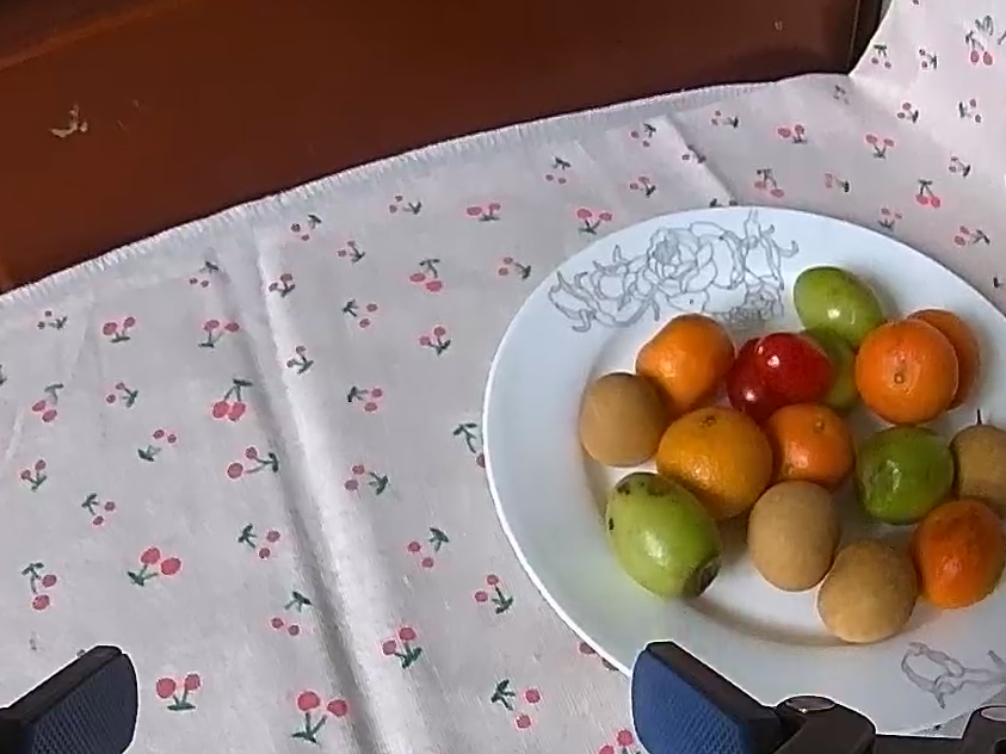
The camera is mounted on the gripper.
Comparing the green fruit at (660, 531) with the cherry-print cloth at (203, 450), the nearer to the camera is the green fruit.
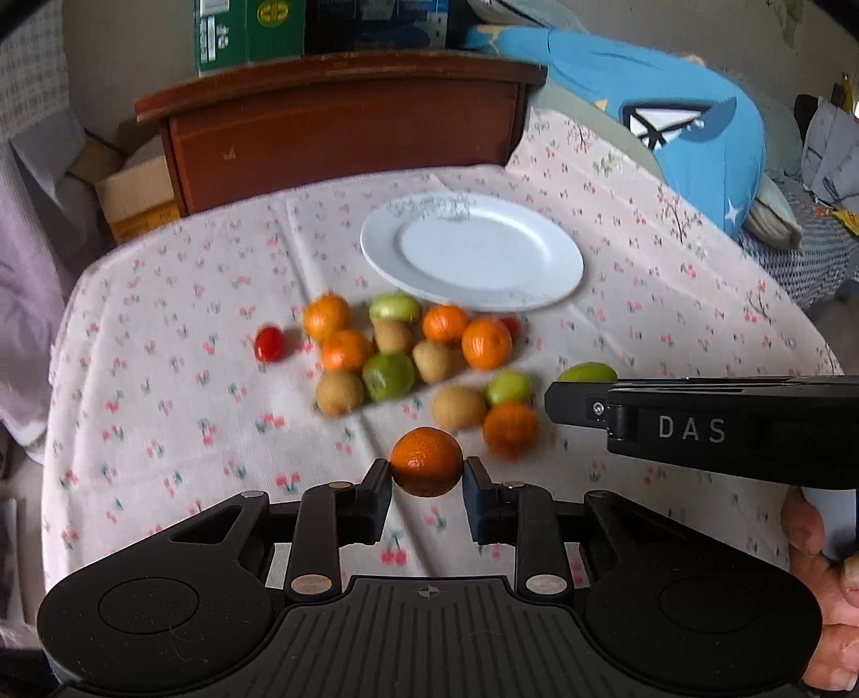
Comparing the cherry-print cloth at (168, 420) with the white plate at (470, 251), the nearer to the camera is the cherry-print cloth.
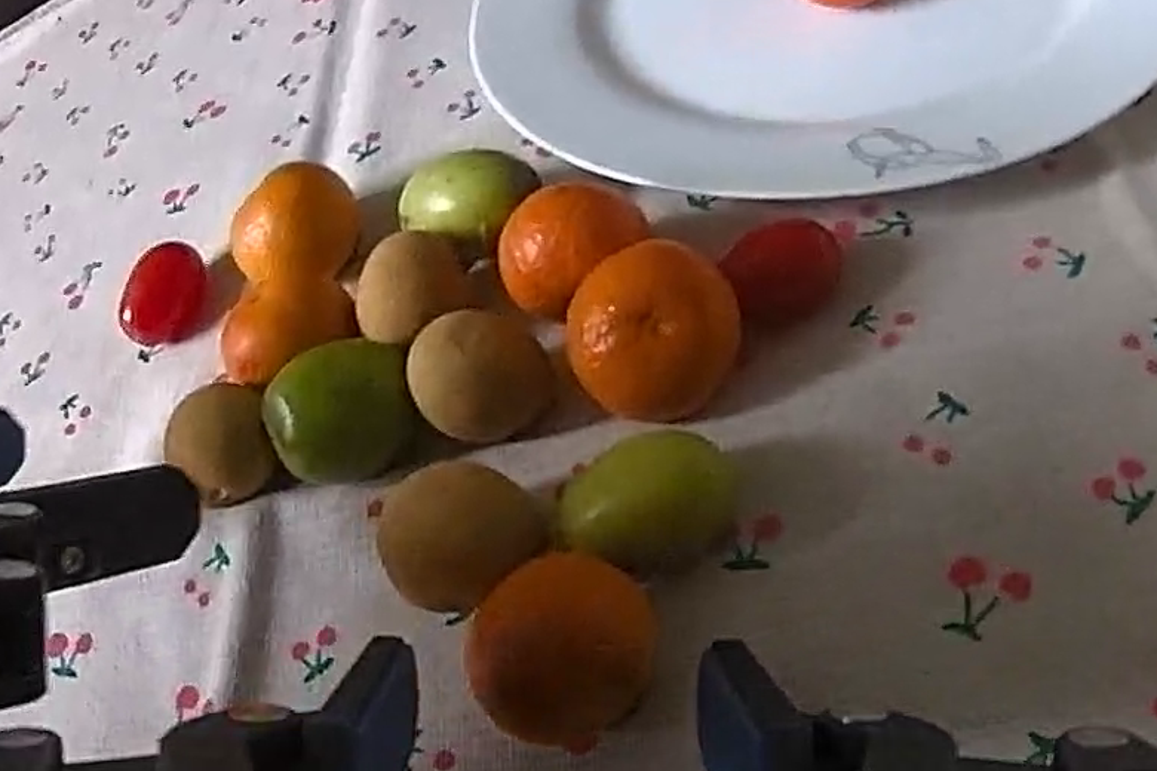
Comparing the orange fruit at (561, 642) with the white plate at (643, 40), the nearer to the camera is the orange fruit.
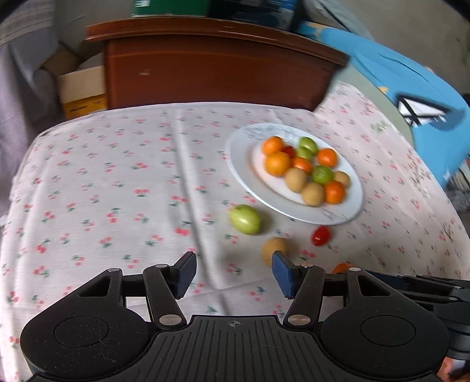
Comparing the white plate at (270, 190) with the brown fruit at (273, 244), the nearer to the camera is the brown fruit.
